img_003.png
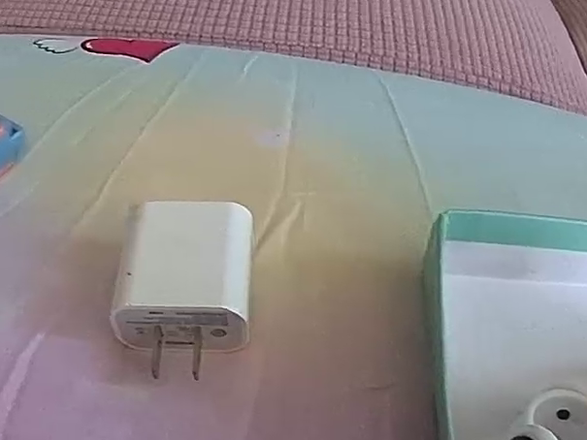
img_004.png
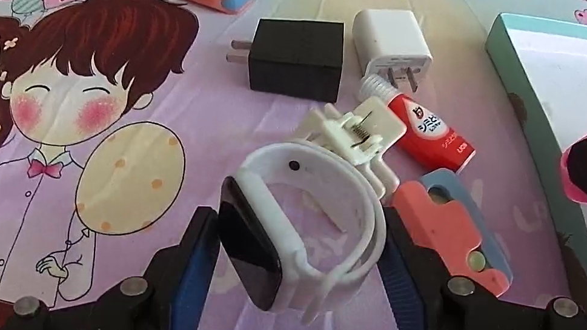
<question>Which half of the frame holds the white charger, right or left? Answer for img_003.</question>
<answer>Left.</answer>
